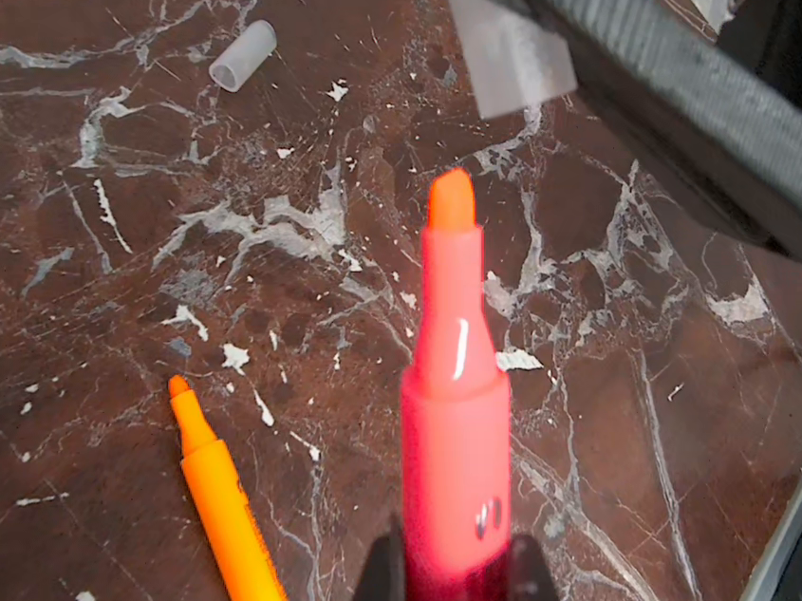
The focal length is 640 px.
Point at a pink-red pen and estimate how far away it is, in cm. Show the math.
Position in the image: (454, 391)
Edges: (402, 475), (509, 475)
Span in the image = 509 - 402 = 107 px
Real span ≈ 1.2 cm
Depth = focal length * real span / span in the image = 640 * 1.2 / 107 = 7.2 cm
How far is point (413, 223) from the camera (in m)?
0.320
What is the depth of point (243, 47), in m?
0.300
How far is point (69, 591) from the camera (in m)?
0.192
